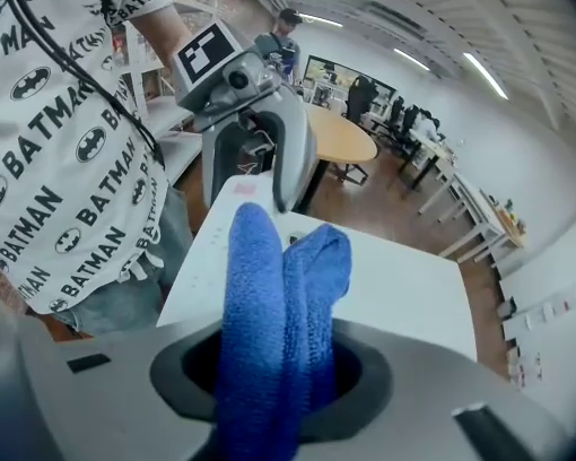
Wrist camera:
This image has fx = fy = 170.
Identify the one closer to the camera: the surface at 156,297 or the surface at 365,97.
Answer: the surface at 156,297
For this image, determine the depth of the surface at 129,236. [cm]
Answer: 17.2 cm
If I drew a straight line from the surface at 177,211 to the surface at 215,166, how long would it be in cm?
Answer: 24.8 cm
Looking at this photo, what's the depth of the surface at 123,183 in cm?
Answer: 14.9 cm
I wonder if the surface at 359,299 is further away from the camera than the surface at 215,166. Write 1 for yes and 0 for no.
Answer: 1
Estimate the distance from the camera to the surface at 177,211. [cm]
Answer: 32.9 cm
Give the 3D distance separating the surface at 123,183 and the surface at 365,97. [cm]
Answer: 247.0 cm
